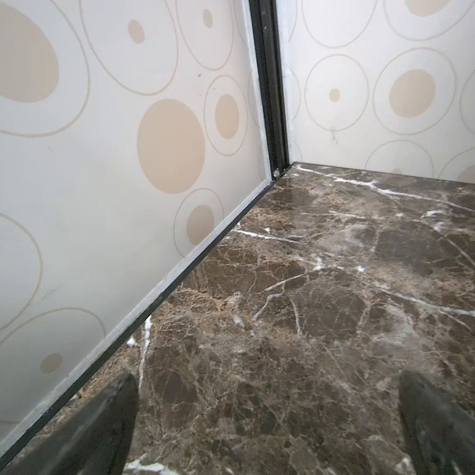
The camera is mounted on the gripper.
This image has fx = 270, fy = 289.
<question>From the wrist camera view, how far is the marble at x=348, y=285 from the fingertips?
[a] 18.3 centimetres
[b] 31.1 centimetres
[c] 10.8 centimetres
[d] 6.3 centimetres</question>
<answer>[a]</answer>
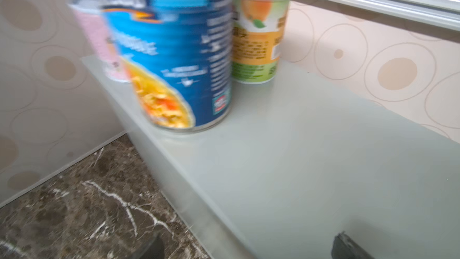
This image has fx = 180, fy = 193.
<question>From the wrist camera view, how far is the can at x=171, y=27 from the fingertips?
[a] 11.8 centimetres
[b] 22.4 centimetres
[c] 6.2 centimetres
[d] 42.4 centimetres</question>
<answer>[a]</answer>
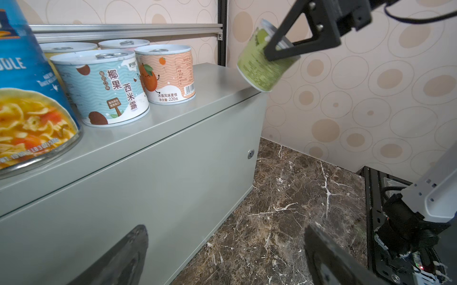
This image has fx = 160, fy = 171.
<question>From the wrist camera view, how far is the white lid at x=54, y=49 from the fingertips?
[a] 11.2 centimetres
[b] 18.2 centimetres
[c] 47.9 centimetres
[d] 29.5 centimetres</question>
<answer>[d]</answer>
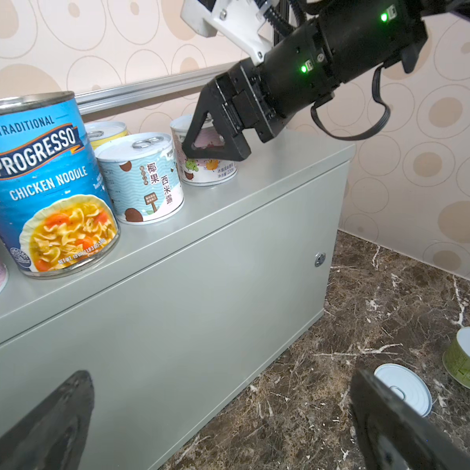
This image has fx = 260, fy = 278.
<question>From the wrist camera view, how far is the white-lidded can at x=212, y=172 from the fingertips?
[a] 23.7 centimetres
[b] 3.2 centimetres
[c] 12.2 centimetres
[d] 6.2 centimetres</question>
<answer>[a]</answer>
